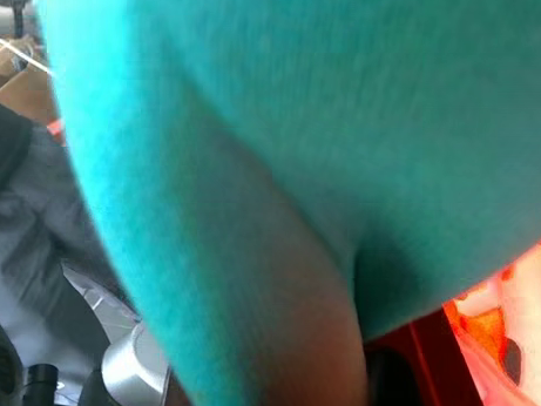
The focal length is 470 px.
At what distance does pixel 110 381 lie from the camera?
38.3cm

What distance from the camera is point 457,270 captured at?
0.067m

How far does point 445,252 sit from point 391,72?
2.7 cm

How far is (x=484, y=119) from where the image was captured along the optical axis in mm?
57

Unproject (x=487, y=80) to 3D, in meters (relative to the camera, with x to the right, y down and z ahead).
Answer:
(0.026, -0.015, 0.055)

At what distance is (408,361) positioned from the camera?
0.065m

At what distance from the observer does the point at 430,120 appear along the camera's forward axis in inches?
2.22

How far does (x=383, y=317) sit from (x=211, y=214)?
0.032 meters

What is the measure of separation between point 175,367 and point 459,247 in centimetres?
4.2

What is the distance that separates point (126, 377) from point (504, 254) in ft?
1.168

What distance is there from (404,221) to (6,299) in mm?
700

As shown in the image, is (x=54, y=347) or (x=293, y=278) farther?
(x=54, y=347)

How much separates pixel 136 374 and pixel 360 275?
1.096 feet

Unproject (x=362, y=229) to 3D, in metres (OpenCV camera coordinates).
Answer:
(0.012, 0.004, 0.063)

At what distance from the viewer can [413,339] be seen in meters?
0.067

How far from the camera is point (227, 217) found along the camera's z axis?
55 mm

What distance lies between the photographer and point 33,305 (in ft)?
2.160

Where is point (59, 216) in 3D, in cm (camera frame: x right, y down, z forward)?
(-30.7, 1.9, 66.9)

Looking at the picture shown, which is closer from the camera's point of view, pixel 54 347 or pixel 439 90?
pixel 439 90

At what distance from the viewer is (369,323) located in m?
0.069
